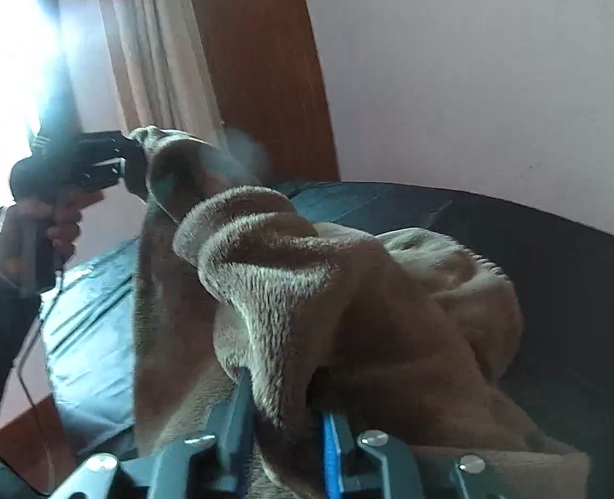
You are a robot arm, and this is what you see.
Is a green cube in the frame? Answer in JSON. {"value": false}
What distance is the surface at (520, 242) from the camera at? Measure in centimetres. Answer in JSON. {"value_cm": 41.9}
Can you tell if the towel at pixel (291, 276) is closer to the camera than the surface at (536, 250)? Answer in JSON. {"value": true}
